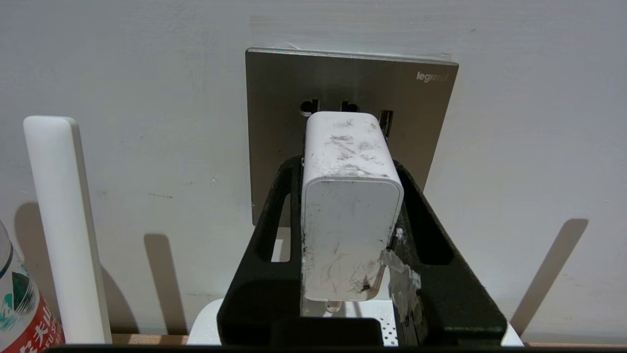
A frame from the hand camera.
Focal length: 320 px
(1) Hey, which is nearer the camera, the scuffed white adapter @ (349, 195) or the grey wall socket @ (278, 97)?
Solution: the scuffed white adapter
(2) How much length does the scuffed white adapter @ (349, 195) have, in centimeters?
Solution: approx. 7.2 centimeters
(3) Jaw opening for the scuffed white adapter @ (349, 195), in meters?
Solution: approx. 0.031 meters
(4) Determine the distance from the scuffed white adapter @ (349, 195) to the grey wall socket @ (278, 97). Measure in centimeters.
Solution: approx. 5.9 centimeters
